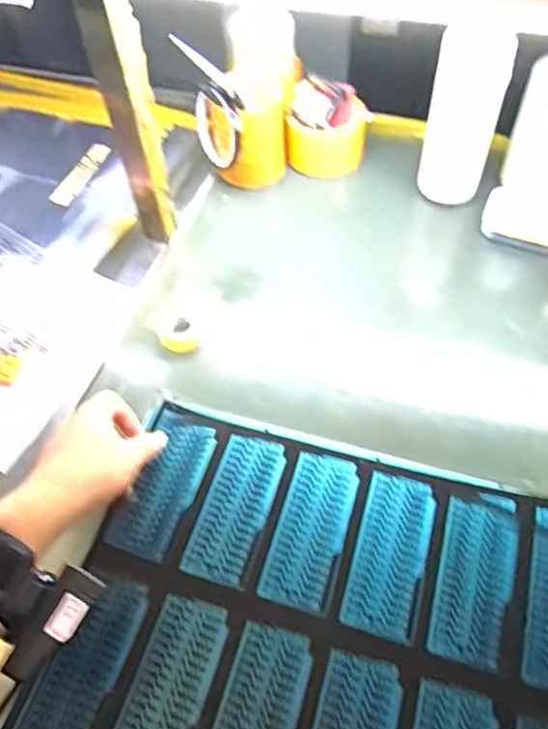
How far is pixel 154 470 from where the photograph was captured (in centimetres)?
50.1

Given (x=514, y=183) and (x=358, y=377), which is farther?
(x=514, y=183)

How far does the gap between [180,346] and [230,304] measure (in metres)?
0.075

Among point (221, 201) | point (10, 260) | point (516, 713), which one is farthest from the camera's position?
point (221, 201)

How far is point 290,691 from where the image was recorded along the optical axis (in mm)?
409

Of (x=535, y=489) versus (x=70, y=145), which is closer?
(x=535, y=489)

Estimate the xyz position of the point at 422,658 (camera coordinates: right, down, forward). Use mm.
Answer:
(106, 210, 418)

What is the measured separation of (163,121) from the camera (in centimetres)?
77.4

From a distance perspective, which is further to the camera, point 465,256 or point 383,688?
point 465,256

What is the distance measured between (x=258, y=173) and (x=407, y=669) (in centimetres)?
55.8

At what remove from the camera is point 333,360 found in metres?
0.587

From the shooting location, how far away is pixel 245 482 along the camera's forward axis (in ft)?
1.632

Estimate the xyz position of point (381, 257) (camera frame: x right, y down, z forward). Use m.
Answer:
(0.122, -0.122, 0.666)

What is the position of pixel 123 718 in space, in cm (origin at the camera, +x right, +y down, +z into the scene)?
(-10.3, 24.3, 40.2)

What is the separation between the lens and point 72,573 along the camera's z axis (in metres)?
0.379

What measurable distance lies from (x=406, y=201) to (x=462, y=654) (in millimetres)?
491

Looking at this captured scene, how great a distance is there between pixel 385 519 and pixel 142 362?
27.2 cm

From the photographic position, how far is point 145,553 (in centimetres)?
46.3

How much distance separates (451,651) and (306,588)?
111mm

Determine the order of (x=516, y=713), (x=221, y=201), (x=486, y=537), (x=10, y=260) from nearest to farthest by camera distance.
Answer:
(x=516, y=713)
(x=486, y=537)
(x=10, y=260)
(x=221, y=201)

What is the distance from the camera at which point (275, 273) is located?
0.647m

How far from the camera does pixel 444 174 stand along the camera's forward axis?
65.4 cm

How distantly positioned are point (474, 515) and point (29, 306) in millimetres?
467
